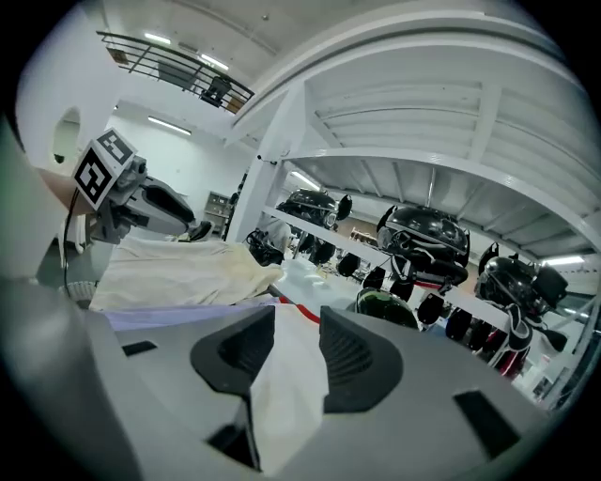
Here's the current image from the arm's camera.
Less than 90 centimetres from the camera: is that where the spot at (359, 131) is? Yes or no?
no
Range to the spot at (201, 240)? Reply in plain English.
125.7 centimetres.
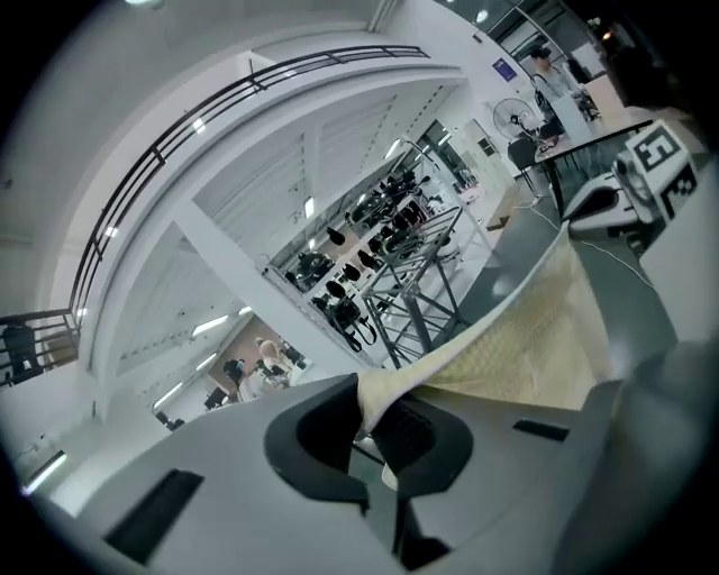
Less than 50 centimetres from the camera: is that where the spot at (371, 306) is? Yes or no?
no
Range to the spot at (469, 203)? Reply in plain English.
428.8 centimetres.
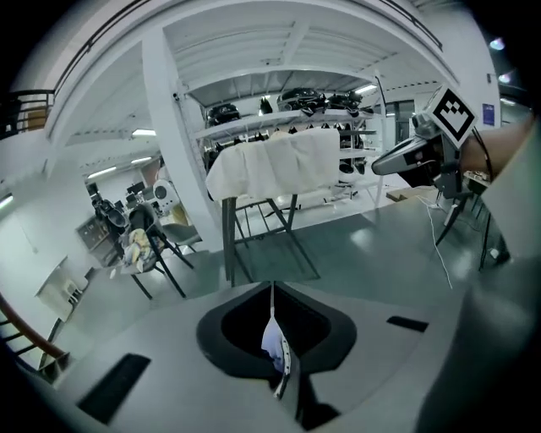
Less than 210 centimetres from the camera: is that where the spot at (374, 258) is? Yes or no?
yes
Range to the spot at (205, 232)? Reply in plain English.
118.8 centimetres.
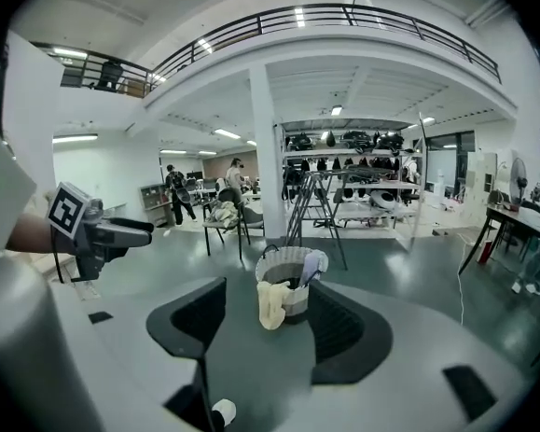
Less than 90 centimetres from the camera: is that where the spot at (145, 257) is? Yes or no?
no
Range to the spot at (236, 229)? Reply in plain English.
240.5 centimetres.
